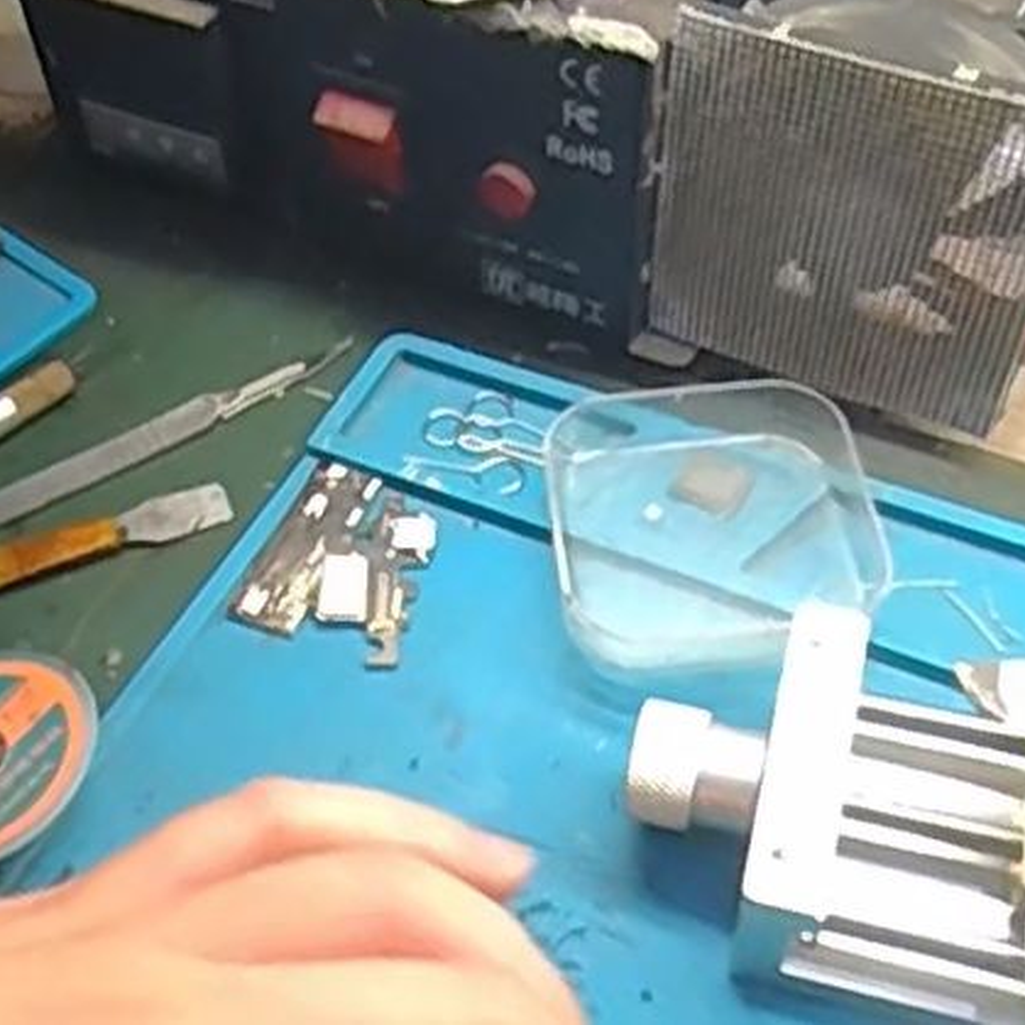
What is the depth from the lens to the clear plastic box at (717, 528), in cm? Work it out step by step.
Edges: (550, 539), (888, 539)
True size across the view ≈ 6.9 cm
Size in the image = 888 − 550 = 338 px
Focal length ≈ 1420 px
Distance = focal length × true size ÷ size in the image = 1420 × 6.9 ÷ 338 = 29.0 cm
